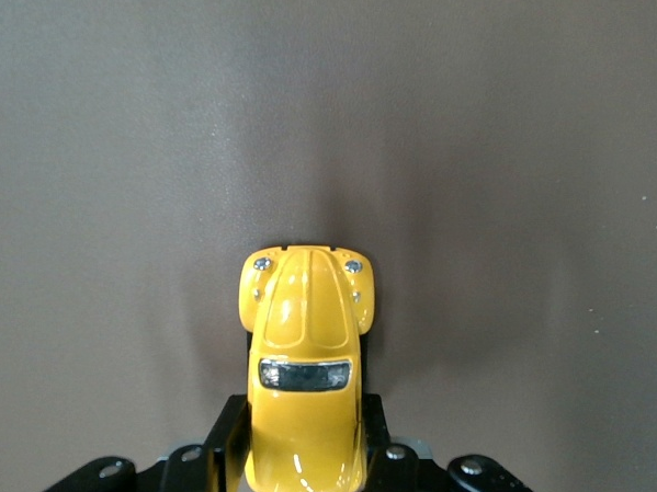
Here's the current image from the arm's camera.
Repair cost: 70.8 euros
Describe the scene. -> A shiny yellow toy car sits at the bottom of the view, between the black jaws of a gripper. Behind it is a plain, grey-brown surface with soft shadows and a few tiny light specks.
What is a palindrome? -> A palindrome is a word or phrase that reads the same forwards and backwards.
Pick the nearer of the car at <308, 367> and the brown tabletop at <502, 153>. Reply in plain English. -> The car is closer to the camera.
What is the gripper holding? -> A yellow toy car.
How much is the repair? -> 70.8 euros.
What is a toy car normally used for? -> It is normally used for play or put on display as a collectible.
